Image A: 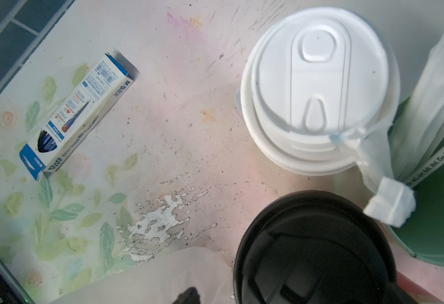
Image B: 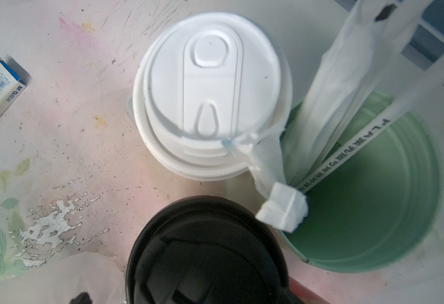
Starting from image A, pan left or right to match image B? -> right
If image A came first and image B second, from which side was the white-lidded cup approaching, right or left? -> right
